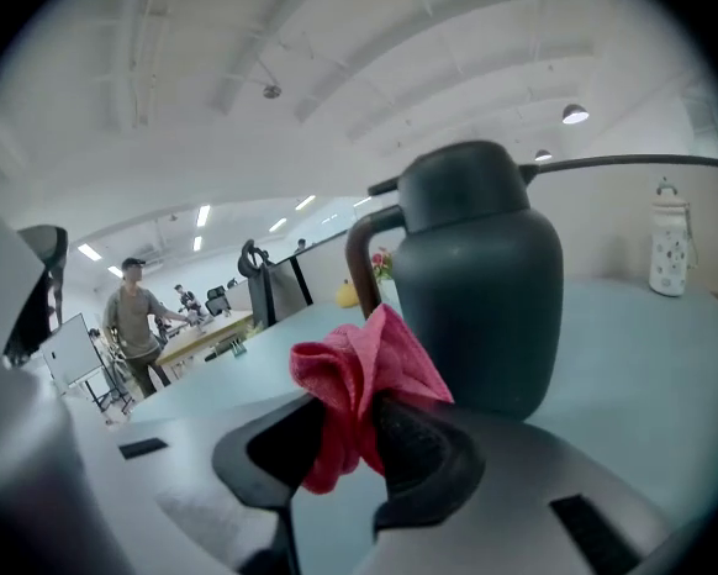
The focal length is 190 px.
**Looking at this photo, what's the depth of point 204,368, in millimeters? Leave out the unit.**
458

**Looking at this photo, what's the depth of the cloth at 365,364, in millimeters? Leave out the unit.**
91

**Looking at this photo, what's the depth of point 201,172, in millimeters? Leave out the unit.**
1741

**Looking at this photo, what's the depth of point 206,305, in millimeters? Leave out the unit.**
2631

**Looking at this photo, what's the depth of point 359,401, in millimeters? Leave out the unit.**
87

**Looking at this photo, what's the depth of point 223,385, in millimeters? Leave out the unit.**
344

